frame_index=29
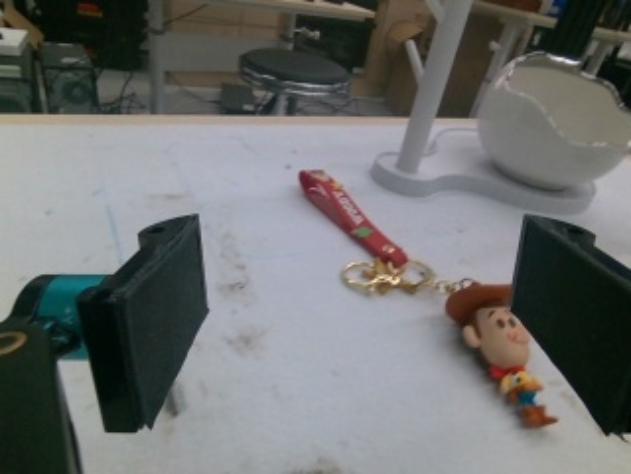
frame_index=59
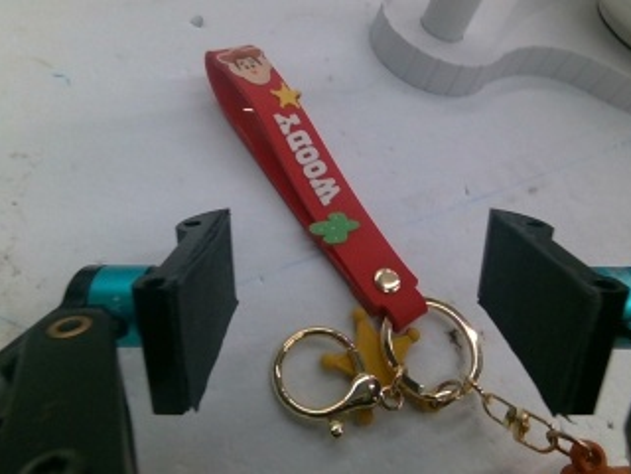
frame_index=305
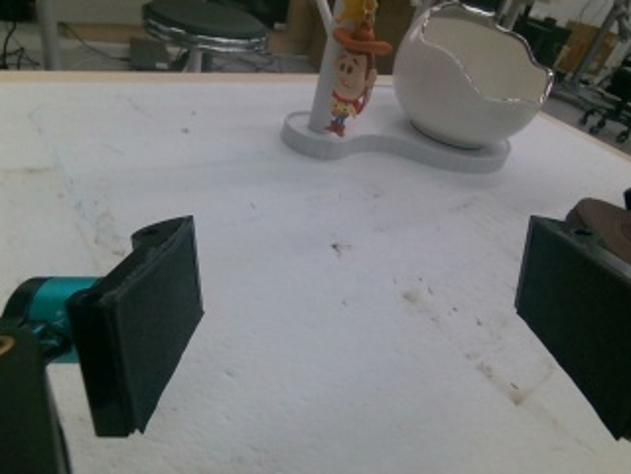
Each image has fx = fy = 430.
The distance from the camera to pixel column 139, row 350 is 7.4 cm.
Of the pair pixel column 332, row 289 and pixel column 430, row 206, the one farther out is pixel column 430, row 206.
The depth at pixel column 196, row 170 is 28.2 cm.
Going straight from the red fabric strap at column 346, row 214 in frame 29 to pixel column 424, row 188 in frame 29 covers 9.9 cm.
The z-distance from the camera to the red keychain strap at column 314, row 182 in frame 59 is 13.5 cm.
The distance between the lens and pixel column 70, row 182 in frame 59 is 12.7 cm.
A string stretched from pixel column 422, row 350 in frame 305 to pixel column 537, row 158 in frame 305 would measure 34.9 cm.
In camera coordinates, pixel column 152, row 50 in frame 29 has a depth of 162.8 cm.
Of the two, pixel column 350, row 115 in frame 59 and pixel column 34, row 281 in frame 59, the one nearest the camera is pixel column 34, row 281 in frame 59.
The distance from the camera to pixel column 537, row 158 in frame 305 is 46.0 cm.
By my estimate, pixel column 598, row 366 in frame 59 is 7.2 cm from the camera.
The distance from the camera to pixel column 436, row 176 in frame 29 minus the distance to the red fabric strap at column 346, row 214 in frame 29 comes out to 7.4 cm.
